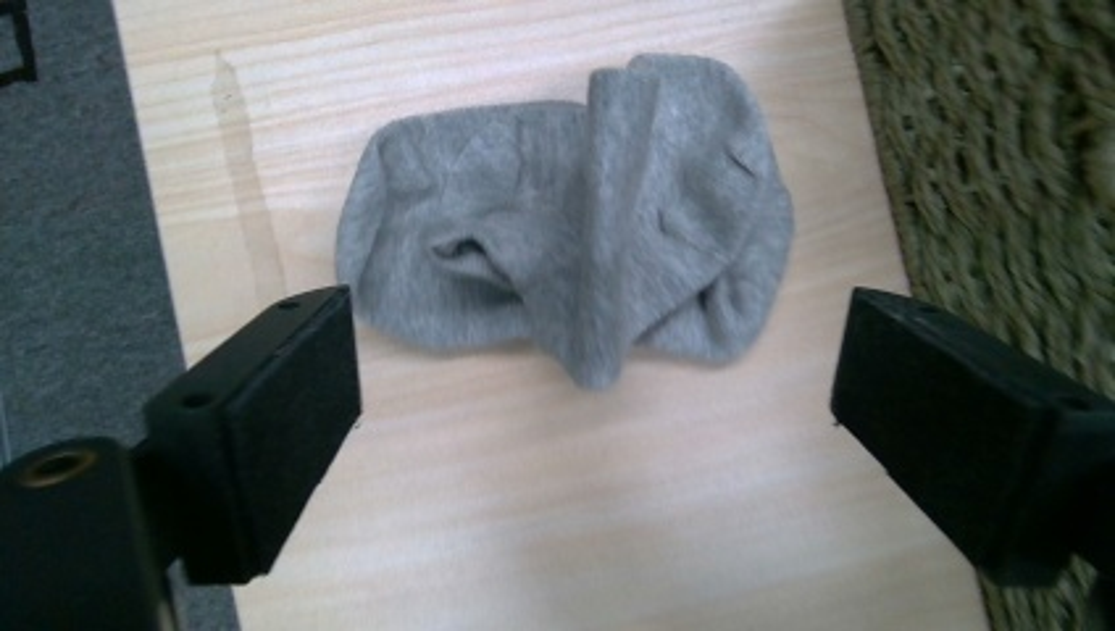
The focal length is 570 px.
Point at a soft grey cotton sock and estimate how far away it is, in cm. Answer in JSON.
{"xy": [648, 190], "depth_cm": 17.9}
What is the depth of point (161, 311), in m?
0.813
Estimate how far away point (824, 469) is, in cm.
19.2
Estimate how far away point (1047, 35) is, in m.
0.129
